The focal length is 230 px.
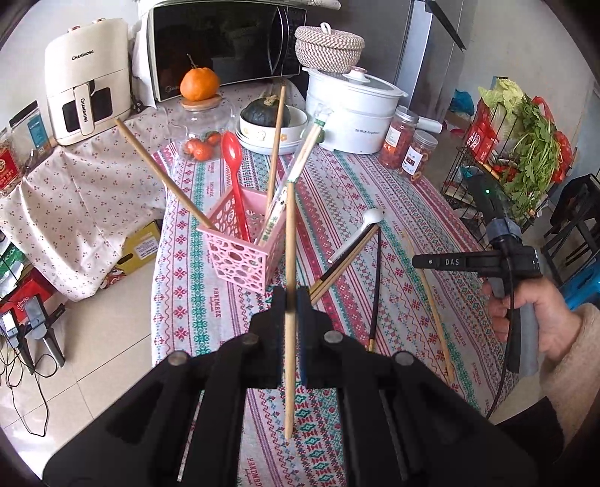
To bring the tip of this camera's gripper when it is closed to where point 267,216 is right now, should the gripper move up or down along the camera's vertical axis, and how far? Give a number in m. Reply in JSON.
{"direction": "up", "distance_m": 0.055}

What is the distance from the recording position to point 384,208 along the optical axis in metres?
0.41

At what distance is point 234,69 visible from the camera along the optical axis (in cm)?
47.2

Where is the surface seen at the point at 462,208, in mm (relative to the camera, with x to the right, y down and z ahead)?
(504, -79, 529)

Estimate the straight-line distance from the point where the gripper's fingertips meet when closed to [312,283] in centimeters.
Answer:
17.0

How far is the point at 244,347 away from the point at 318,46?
1.811 feet

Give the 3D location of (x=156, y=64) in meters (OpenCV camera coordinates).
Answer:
(-0.281, -0.362, 0.324)

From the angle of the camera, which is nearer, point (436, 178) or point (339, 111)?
point (339, 111)

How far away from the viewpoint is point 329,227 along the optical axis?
0.36 m

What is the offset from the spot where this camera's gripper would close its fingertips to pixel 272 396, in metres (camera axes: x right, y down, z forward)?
(-0.018, 0.134, 0.067)

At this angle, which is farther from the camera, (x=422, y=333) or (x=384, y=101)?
(x=384, y=101)

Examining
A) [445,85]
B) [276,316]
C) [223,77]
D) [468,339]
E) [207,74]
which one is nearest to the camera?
[276,316]

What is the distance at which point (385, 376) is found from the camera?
6.5 centimetres

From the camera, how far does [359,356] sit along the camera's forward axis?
0.230 feet

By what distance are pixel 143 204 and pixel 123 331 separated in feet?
1.21

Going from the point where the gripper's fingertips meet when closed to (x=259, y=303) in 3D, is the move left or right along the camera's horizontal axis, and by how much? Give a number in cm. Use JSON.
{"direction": "left", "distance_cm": 3.6}

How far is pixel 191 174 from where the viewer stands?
0.41 m

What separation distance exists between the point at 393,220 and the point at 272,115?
0.31m

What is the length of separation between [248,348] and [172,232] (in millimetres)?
297

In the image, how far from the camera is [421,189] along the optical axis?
46.5 centimetres

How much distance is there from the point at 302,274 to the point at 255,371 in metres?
0.23

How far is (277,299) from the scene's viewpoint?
0.11 metres

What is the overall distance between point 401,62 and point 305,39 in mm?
345

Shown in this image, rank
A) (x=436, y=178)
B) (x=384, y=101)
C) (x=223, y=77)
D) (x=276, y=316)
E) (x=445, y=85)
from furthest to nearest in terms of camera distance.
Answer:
(x=436, y=178), (x=445, y=85), (x=223, y=77), (x=384, y=101), (x=276, y=316)

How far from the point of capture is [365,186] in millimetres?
442

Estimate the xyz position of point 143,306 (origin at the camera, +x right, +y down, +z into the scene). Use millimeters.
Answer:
(-414, 200, 534)
